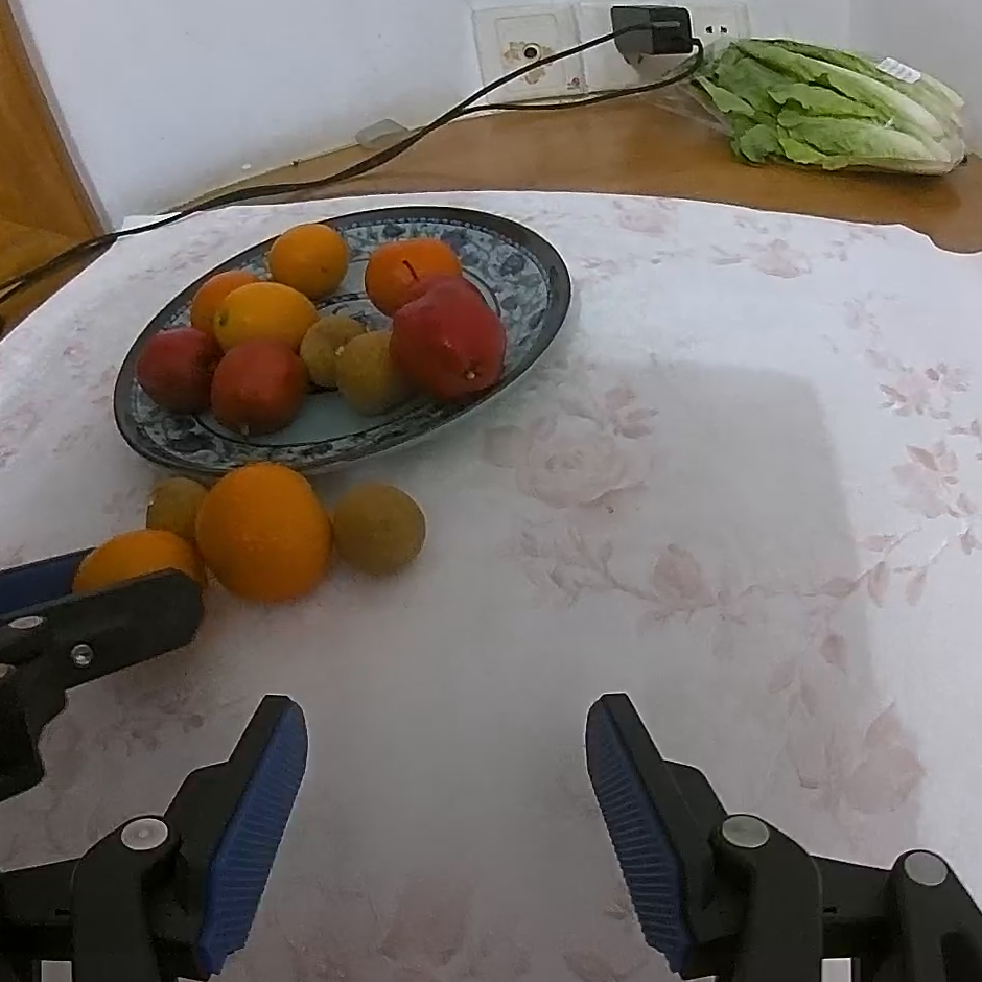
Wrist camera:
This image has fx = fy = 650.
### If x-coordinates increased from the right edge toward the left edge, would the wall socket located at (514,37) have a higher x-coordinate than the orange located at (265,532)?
no

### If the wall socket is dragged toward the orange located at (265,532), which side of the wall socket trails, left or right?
right

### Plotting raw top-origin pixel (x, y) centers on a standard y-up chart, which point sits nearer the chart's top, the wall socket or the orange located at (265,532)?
the orange

